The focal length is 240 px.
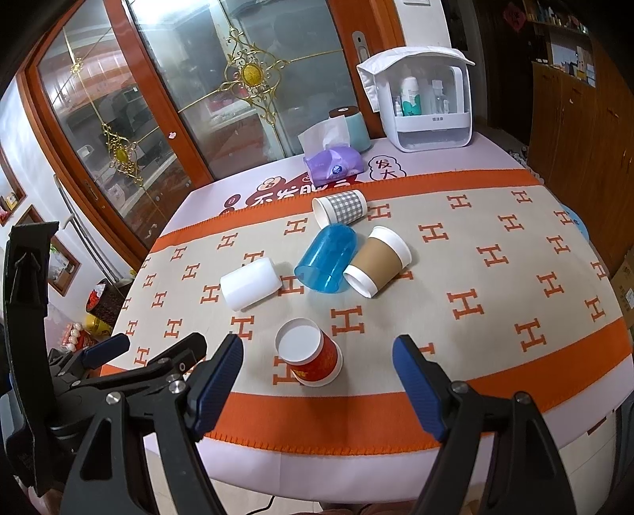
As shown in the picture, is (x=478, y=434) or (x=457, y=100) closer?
(x=478, y=434)

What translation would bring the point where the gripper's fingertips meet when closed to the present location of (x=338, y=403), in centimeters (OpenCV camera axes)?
(2.4, 12.5, 13.8)

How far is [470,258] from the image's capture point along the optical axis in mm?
337

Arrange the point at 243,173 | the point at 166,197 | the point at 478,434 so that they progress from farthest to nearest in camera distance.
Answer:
the point at 166,197 → the point at 243,173 → the point at 478,434

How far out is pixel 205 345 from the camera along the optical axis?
0.503 feet

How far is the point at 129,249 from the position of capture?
1150 mm

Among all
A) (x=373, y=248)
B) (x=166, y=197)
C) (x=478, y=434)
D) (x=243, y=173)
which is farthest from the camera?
(x=166, y=197)

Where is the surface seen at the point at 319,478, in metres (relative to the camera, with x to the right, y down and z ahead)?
(0.002, 0.243, 0.210)

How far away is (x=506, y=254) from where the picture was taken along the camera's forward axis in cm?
31.8

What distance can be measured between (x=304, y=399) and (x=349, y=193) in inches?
13.96

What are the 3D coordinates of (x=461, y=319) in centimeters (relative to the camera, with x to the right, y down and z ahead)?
(19.7, 6.4, 28.6)

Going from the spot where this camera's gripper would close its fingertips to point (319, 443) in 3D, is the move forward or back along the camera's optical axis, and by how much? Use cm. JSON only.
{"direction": "forward", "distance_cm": 11.0}

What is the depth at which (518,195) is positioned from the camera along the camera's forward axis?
15.17 inches

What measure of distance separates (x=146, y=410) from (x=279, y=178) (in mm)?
707

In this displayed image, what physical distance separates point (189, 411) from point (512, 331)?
0.36 metres

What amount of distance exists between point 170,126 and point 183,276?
0.60 m

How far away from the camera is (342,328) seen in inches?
13.09

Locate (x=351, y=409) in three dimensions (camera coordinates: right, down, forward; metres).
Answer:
(0.041, 0.166, 0.259)

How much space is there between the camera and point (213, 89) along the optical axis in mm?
586

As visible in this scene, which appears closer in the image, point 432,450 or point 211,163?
point 432,450

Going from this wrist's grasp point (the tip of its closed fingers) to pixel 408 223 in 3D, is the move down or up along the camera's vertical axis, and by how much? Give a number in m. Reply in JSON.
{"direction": "up", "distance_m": 0.128}

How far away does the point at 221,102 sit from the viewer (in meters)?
0.63

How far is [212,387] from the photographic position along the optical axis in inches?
3.16

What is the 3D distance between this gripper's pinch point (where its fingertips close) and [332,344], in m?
0.17

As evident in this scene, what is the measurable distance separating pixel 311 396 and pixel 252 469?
13.5 centimetres

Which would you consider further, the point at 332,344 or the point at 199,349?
the point at 332,344

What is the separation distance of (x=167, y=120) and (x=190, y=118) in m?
0.09
